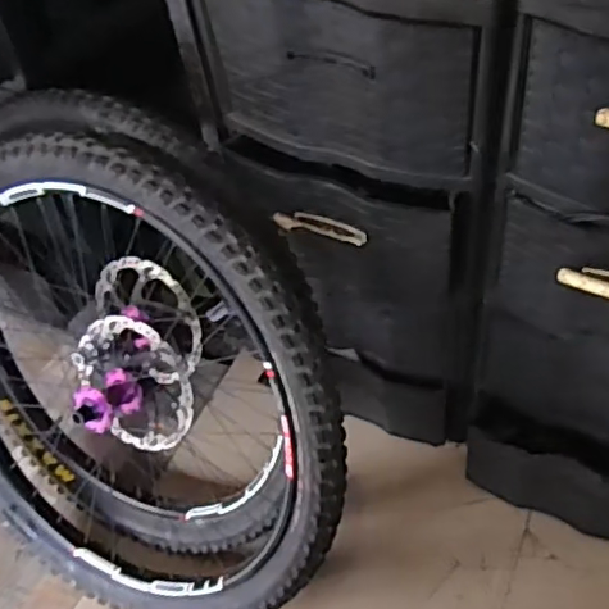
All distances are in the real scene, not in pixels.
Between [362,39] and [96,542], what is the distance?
32.94 inches

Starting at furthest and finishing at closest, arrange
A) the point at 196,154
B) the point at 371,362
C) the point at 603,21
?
the point at 371,362 > the point at 196,154 > the point at 603,21

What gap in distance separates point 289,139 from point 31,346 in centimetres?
78.4

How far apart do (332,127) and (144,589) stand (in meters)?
0.71

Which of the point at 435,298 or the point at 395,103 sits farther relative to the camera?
the point at 435,298

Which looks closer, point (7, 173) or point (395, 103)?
point (395, 103)

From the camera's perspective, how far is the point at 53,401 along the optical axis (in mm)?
1295

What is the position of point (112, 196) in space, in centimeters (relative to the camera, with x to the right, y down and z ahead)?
(-21.2, -12.5, 86.9)

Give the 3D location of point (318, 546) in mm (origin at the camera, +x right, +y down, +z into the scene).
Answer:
(22, 286, 890)

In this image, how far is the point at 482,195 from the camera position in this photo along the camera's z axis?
2.605 ft

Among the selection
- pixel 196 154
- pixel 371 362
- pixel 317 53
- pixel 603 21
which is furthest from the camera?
pixel 371 362

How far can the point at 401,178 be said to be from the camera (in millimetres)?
819

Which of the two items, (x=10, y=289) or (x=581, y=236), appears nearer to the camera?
(x=581, y=236)

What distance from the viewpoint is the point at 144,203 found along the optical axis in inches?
33.00

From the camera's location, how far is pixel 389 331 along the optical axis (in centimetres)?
107.8

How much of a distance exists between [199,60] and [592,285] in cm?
50.6

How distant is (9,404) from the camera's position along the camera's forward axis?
125.6 cm

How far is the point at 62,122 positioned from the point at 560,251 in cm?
60.9

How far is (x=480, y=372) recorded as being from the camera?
1042 mm

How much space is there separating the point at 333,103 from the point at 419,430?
2.149ft

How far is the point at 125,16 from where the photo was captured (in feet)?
3.50

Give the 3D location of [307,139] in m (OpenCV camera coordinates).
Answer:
(0.007, -0.190, 0.835)

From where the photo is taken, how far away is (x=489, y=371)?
1.02m
